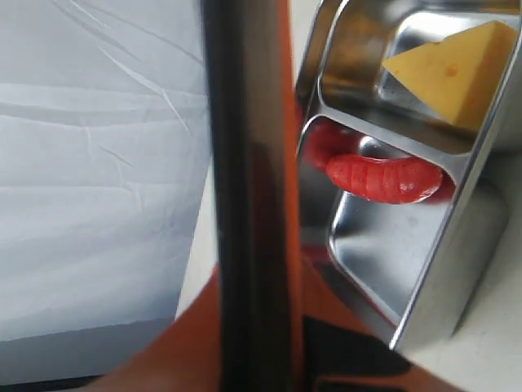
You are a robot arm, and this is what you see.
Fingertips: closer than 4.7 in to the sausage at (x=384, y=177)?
No.

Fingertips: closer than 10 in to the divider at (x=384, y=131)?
Yes.

